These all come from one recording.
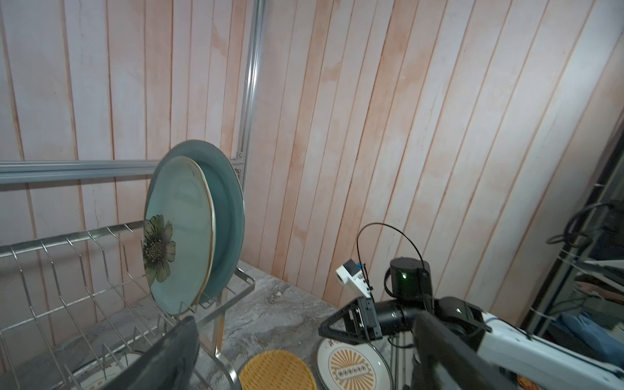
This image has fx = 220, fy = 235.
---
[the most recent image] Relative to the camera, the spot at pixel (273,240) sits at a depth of 93.3 centimeters.
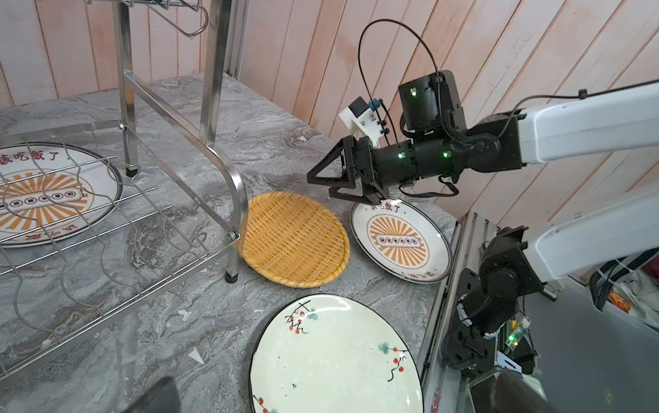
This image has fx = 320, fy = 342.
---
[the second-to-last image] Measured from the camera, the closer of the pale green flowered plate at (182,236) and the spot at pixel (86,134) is the pale green flowered plate at (182,236).
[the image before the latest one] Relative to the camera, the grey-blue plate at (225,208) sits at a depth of 27.4 centimeters.
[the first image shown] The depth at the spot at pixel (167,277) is 30.7 centimeters.
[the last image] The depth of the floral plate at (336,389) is 35.1 centimeters.
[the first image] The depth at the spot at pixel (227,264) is 26.9 centimeters.
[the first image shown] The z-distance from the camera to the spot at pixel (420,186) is 68.4 centimeters.
